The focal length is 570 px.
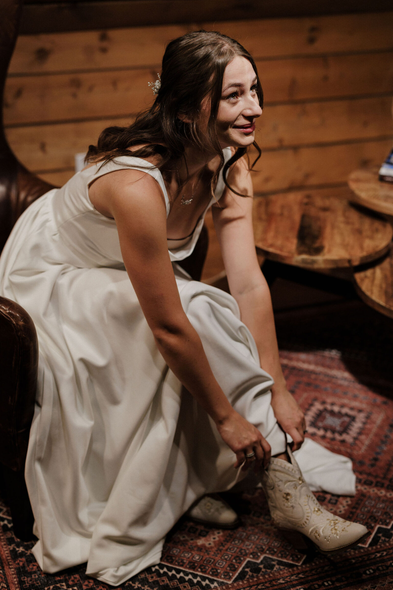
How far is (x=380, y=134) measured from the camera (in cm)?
275

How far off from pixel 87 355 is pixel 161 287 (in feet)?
0.79

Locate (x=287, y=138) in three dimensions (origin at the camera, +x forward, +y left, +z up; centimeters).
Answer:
(261, -42, 71)

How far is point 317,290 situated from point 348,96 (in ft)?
2.97

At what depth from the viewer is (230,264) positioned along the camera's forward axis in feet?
4.81

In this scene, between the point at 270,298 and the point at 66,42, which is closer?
the point at 270,298

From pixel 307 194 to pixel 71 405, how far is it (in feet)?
4.40

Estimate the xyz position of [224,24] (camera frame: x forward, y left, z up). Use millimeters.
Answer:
(2306, -114, 1094)

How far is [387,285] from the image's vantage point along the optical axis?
170 cm

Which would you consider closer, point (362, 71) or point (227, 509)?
point (227, 509)

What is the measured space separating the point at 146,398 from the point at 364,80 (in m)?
2.03

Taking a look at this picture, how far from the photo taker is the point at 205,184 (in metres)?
1.42

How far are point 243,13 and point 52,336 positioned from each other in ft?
5.53

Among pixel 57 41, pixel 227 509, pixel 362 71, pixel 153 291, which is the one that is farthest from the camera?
pixel 362 71

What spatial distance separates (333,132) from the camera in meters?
2.67

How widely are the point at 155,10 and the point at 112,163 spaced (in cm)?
126

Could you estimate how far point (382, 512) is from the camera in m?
1.43

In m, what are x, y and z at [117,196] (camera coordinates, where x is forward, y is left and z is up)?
(1.13, 0.16, 0.20)

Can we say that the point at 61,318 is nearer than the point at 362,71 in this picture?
Yes

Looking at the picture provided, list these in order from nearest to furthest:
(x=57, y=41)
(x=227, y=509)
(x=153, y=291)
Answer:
(x=153, y=291) < (x=227, y=509) < (x=57, y=41)

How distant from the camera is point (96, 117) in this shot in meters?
2.31

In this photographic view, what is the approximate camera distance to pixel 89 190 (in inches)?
49.9

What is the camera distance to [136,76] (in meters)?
2.28
